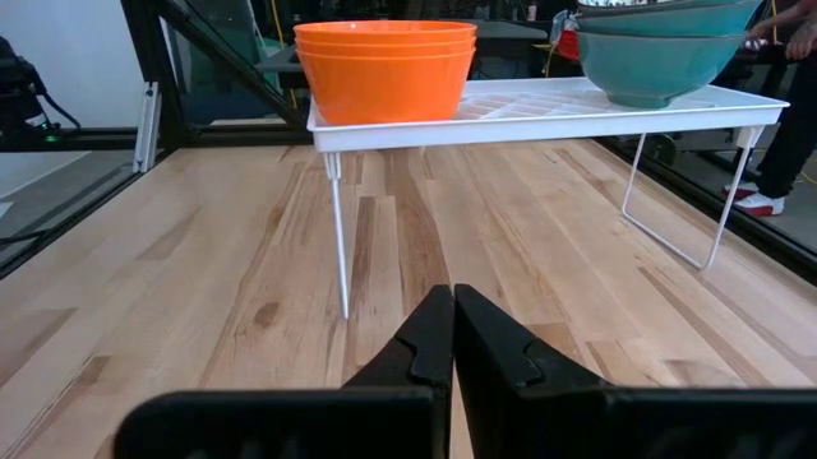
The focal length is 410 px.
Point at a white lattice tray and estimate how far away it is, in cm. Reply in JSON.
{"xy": [571, 102], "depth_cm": 35.0}
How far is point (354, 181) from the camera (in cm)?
57.4
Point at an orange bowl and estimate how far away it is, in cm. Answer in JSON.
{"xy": [370, 89], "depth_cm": 25.8}
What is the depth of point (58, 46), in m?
2.010
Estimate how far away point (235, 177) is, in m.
0.589
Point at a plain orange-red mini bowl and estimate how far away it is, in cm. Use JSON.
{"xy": [418, 50], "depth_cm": 24.9}
